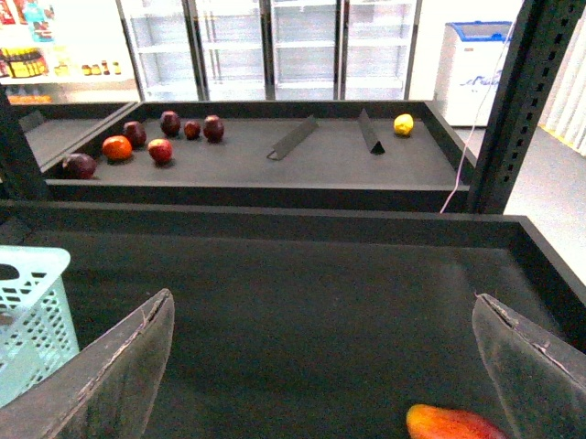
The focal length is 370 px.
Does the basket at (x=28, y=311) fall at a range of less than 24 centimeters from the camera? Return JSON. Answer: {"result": false}
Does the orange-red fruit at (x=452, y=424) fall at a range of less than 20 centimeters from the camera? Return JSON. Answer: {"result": false}
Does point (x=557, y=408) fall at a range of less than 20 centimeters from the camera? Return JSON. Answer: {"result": true}
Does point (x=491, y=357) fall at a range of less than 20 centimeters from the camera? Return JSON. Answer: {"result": true}
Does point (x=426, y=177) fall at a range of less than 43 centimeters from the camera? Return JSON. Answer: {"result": false}
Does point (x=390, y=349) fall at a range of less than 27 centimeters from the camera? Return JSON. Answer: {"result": false}
